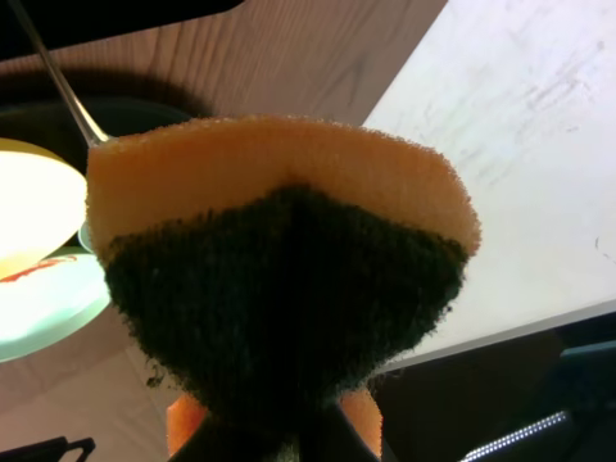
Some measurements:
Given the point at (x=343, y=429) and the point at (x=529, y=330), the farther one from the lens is the point at (x=529, y=330).
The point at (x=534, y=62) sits 41.4 cm from the camera.
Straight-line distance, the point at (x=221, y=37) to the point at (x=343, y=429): 29.8 cm.
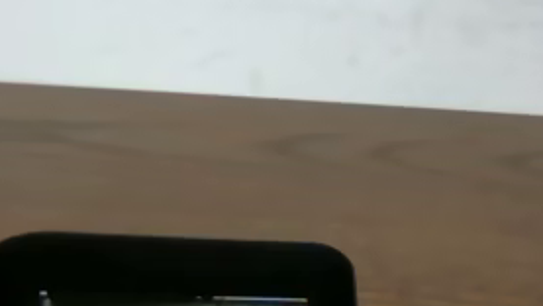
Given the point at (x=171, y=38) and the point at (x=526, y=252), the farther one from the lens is the point at (x=171, y=38).
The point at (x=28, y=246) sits 34.1 cm from the camera.
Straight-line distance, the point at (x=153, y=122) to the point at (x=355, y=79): 18.9 cm.
